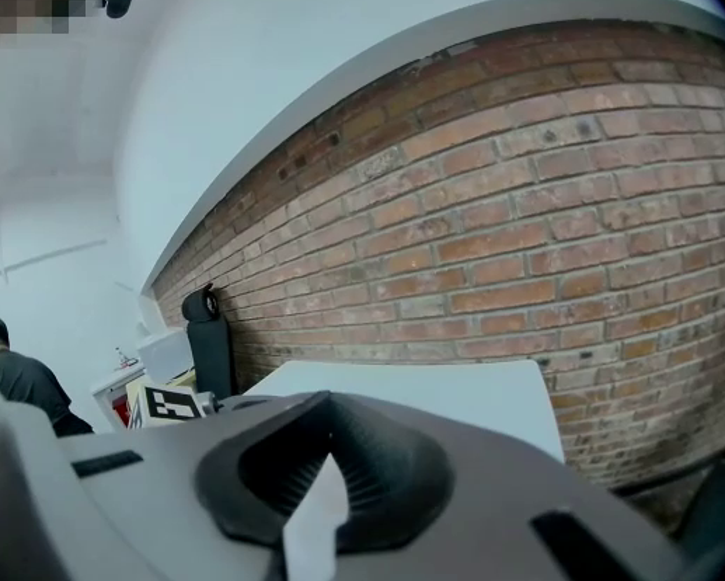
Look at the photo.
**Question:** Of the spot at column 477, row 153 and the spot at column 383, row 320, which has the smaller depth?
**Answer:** spot at column 477, row 153

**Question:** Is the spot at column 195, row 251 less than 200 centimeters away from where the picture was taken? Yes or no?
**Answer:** Yes.

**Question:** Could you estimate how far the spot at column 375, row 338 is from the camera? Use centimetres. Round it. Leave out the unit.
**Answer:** 58

